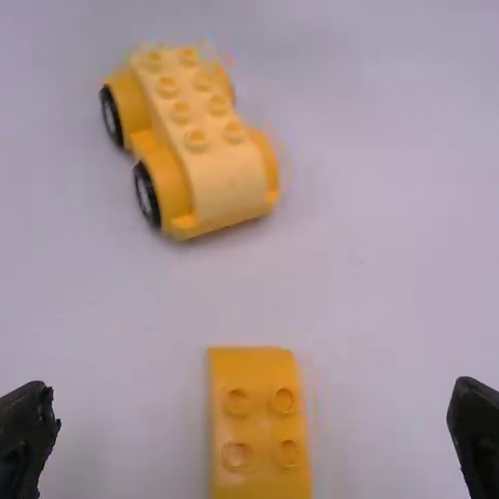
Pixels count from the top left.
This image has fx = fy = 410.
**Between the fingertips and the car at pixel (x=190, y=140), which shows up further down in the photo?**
The fingertips

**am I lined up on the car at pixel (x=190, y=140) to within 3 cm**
No

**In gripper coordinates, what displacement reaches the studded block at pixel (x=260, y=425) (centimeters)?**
0.3 cm right, then 3.5 cm down, then 2.4 cm forward

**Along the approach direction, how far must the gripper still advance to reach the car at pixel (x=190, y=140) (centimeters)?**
9.1 cm

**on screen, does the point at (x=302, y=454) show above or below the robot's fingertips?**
Below

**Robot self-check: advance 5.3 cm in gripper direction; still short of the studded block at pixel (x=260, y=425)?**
No

